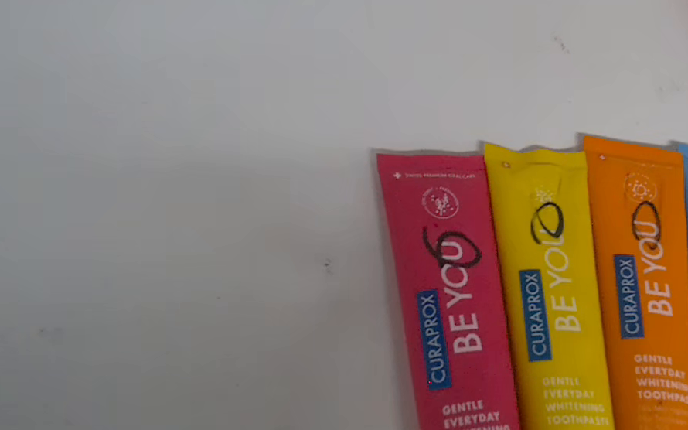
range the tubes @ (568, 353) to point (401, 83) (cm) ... 12.8
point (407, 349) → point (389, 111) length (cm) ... 9.7
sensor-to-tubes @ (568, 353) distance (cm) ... 16.1
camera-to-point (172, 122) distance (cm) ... 21.9
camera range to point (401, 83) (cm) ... 22.9
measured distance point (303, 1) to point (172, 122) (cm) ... 7.8
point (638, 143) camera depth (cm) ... 22.0
